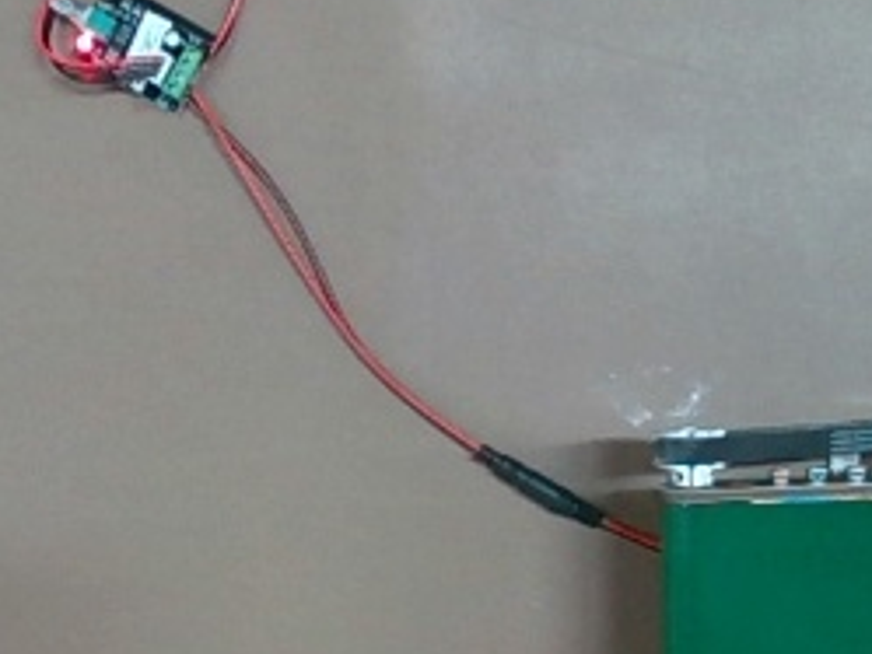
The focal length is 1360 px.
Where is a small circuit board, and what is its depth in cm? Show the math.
Pixel: (145, 40)
Opposite edges: (81, 11), (193, 75)
Size in the image = √((193 - 81)² + (75 - 11)²) = 129 px
Physical size ≈ 5.2 cm
Depth = focal length × physical size / size in the image = 1360 × 5.2 / 129 = 54.8 cm
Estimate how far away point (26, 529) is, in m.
0.59
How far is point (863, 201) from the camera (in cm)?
55.5
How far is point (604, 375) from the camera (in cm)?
56.9
